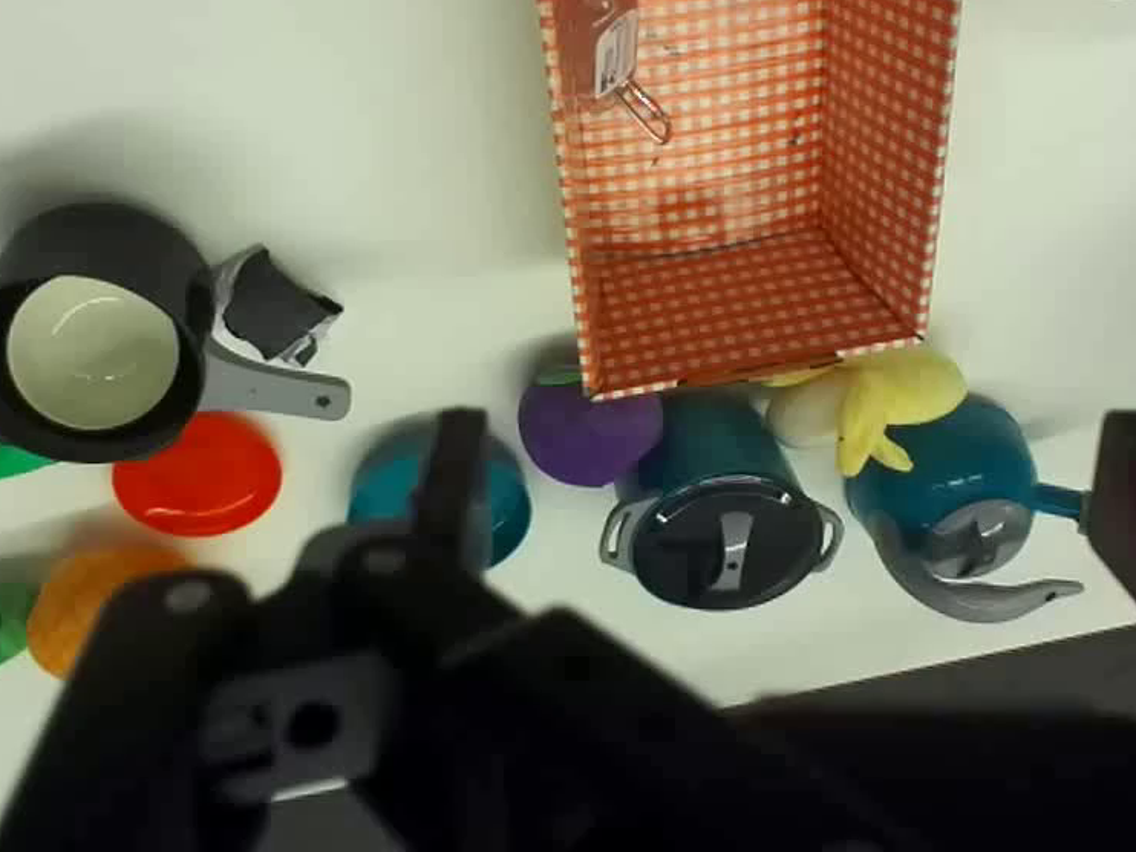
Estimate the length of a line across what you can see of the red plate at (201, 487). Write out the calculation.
True size: about 9.2 cm
Edges: (139, 520), (268, 441)
Apparent size = sqrt((268 - 139)^2 + (520 - 441)^2) = 151 px
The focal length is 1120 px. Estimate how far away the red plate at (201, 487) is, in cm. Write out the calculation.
Distance = focal length * true size / apparent size = 1120 * 9.2 / 151 = 68.2 cm
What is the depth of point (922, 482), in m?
0.68
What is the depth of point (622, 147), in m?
0.60
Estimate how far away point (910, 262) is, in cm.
56.1
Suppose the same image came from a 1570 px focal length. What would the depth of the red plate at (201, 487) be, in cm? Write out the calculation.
Distance = focal length * true size / apparent size = 1570 * 9.2 / 151 = 95.7 cm
